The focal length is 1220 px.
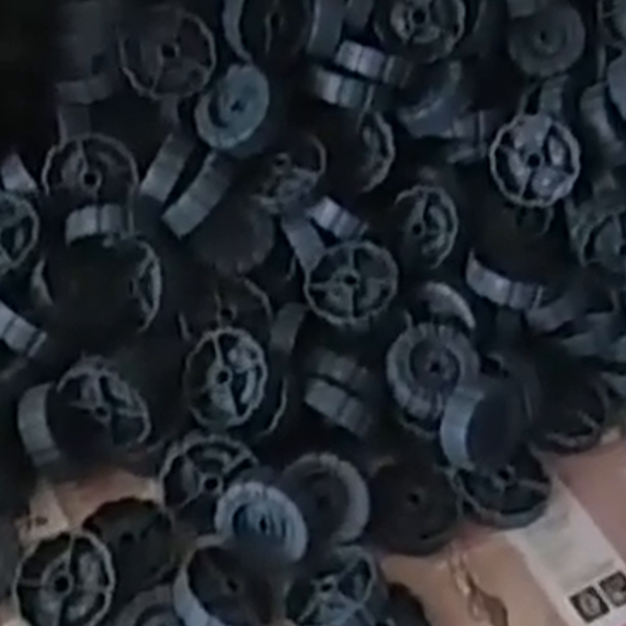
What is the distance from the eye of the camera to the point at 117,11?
1.678 ft

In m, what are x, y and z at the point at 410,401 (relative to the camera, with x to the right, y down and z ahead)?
(0.040, 0.036, 0.495)

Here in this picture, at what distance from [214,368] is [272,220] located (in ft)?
0.25

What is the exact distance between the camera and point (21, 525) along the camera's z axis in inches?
19.00

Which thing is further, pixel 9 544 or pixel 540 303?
pixel 540 303

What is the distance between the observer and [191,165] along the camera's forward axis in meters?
0.52

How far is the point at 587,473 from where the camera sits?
51.8cm

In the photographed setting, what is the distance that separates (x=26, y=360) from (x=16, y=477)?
0.150 ft

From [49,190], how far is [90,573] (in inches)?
6.48

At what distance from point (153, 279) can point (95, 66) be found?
0.314ft

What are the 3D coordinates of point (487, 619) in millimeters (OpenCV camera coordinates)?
(67, 118, 471)

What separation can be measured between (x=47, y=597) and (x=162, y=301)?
0.13 m

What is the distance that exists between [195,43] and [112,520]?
0.659ft

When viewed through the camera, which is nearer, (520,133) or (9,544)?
(9,544)

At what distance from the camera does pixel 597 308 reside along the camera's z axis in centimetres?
52.3

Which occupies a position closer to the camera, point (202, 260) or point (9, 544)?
point (9, 544)

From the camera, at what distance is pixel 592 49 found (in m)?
0.56

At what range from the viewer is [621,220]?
1.706 ft

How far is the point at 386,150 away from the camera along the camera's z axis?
0.54 metres

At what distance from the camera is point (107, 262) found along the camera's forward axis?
517 mm

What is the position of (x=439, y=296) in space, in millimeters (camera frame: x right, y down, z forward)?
(54, -7, 520)
